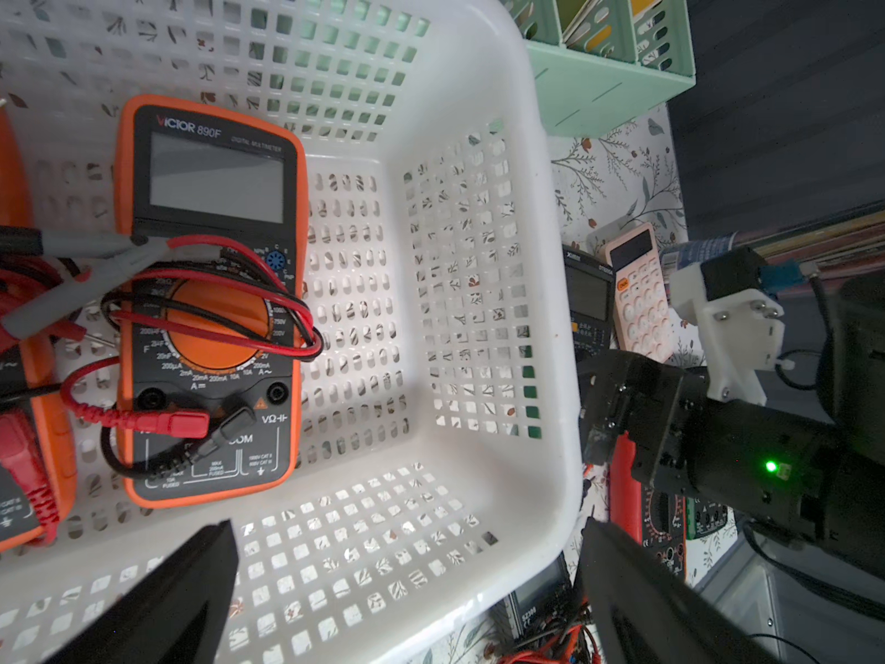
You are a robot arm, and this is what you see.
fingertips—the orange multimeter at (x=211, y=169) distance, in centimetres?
About 16.9 cm.

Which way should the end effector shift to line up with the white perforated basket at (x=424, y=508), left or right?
Right.

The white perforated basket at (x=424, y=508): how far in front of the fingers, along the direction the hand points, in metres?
About 0.082 m.

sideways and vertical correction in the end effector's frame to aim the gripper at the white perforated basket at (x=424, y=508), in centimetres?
Right by 1.2 cm / down by 8.8 cm.

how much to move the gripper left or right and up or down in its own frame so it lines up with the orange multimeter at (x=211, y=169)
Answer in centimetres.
Left by 8.9 cm / up by 7.3 cm.

